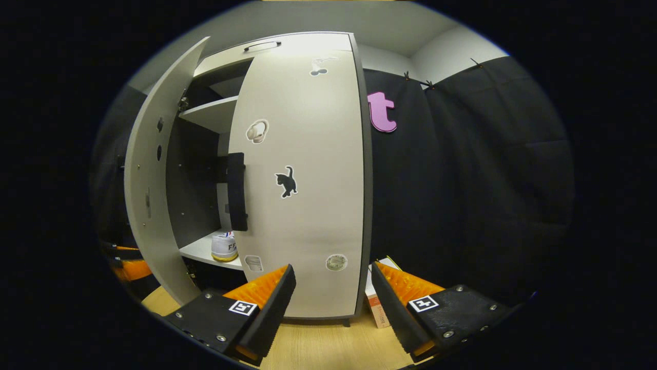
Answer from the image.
<question>What distance is the black cat sticker located at (287, 182) from the camera at? [cm] Answer in JSON.</question>
<answer>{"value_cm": 27.4}</answer>
<question>How far is the spot at pixel (304, 272) from where the picture was taken? [cm] Answer in JSON.</question>
<answer>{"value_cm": 28.9}</answer>
<question>Of the spot at pixel (382, 94) and the spot at pixel (226, 215), which has the smaller depth? Answer in JSON.</question>
<answer>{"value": "spot at pixel (226, 215)"}</answer>
